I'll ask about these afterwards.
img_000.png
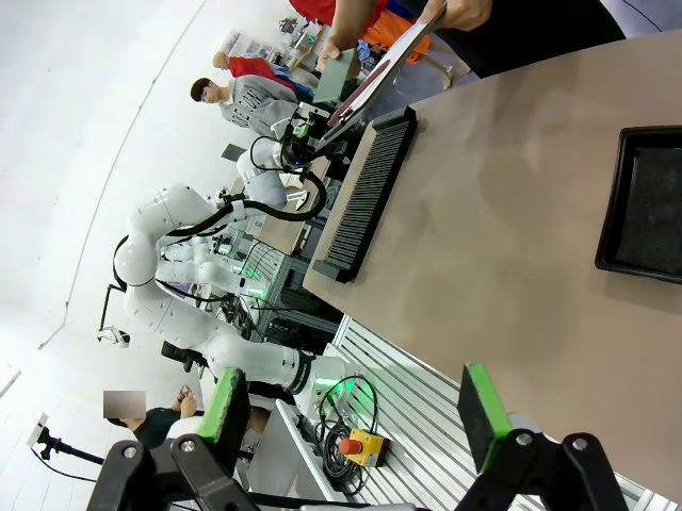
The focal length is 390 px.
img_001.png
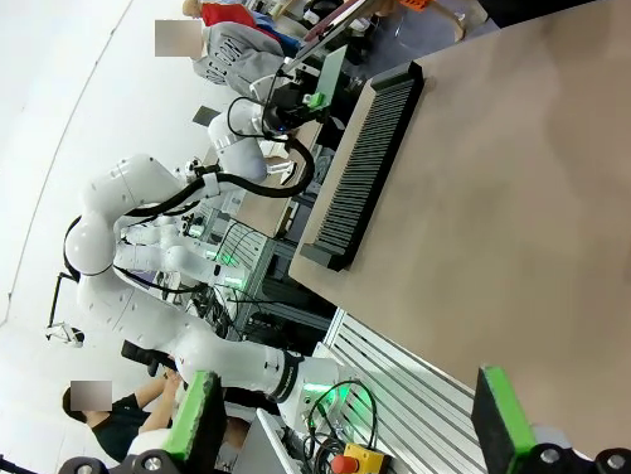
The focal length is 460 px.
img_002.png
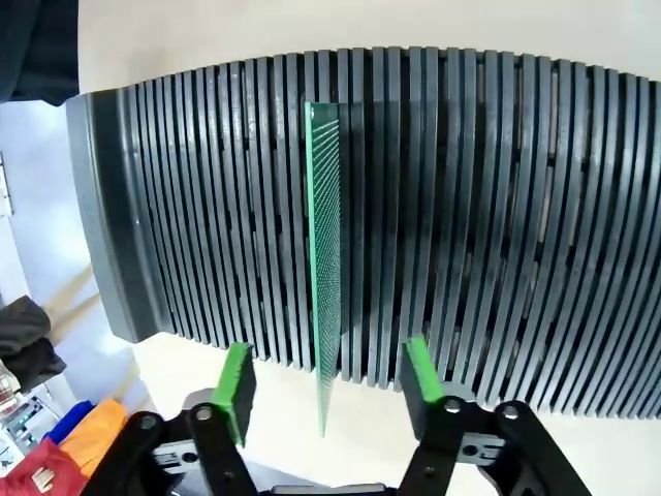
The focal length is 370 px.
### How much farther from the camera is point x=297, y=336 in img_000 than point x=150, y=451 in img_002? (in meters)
2.51 metres.

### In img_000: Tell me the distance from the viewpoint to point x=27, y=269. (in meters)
Roughly 4.05 metres.

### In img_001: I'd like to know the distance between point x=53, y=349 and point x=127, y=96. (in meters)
Roughly 3.08 metres.

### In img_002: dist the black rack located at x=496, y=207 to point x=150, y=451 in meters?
Roughly 0.15 metres.

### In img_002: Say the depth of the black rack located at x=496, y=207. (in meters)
Roughly 0.15 metres.

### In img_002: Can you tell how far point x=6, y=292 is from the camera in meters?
Roughly 2.05 metres.

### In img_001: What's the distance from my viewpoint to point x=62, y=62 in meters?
Roughly 4.35 metres.

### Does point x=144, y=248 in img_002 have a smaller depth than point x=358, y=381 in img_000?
Yes.

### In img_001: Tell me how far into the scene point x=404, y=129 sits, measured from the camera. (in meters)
Roughly 0.93 metres.

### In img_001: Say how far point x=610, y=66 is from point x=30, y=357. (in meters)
Roughly 5.41 metres.

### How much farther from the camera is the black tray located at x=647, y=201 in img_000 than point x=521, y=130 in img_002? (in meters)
0.21 metres.

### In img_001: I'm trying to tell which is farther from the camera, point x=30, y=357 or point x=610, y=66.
Point x=30, y=357.

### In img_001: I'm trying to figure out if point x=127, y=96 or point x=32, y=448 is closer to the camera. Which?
Point x=32, y=448.

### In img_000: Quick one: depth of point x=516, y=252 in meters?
Roughly 0.52 metres.

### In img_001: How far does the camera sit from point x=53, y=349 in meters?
Roughly 4.66 metres.

